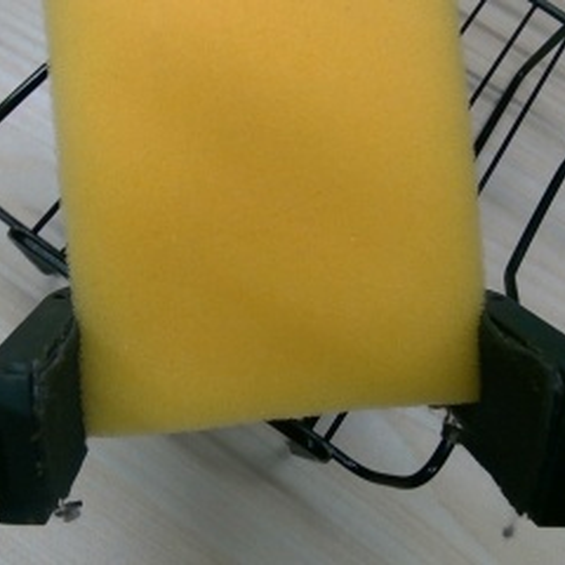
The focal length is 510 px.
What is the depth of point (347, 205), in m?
0.08
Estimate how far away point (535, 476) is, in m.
0.07
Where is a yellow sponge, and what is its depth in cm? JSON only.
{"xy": [271, 208], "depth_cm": 8.1}
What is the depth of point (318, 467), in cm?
17.4
